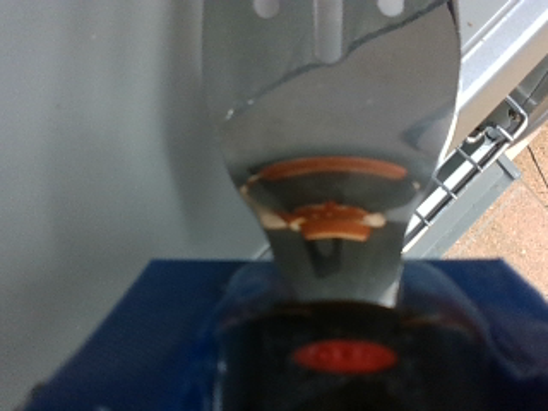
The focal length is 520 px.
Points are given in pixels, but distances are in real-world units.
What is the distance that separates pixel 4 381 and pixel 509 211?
0.342 metres

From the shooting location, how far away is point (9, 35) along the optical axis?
0.426 feet

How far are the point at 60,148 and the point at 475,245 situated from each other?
1.025 ft

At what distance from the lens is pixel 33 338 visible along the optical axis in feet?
0.398

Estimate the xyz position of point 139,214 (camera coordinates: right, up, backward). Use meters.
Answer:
(-0.034, -0.002, -0.126)

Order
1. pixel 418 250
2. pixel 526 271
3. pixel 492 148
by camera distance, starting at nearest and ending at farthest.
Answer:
pixel 492 148 → pixel 418 250 → pixel 526 271

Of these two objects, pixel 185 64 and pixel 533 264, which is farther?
pixel 533 264

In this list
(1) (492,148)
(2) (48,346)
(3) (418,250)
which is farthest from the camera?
(3) (418,250)

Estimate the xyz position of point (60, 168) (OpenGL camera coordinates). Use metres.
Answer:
(-0.053, 0.009, -0.126)

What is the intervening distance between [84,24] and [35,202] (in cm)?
4.5

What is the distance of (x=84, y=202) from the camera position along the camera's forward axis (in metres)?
0.125

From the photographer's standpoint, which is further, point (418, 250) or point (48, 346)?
point (418, 250)

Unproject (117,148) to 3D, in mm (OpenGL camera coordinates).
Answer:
(-40, 14, -127)

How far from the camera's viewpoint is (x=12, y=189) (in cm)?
12.5

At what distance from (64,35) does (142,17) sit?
0.78 inches

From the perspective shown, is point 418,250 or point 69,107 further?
point 418,250

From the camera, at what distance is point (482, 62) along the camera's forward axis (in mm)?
139

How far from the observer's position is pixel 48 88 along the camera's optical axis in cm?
12.8

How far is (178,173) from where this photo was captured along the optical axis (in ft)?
0.416

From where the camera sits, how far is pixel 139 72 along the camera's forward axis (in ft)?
0.422

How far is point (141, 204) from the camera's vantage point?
12.6 centimetres
